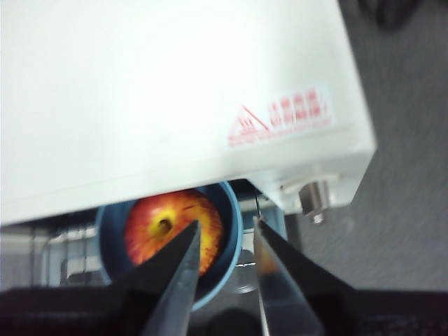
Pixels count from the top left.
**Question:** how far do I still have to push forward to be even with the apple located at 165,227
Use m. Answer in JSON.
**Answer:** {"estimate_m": 0.080}

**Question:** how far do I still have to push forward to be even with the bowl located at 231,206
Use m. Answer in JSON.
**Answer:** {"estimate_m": 0.098}

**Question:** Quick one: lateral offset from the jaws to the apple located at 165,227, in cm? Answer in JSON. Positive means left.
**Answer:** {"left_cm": 4.6}

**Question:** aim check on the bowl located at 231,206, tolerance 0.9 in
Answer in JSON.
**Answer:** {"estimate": false}

